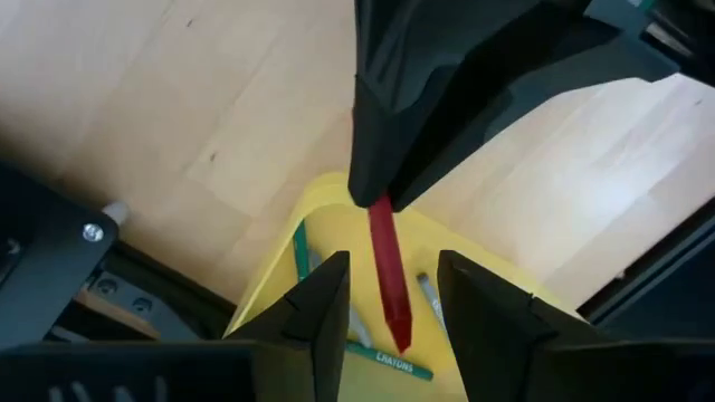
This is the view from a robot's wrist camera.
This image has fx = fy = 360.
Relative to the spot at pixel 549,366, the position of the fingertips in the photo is higher.
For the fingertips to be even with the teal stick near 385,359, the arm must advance 11.4 cm.
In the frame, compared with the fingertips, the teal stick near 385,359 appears lower.
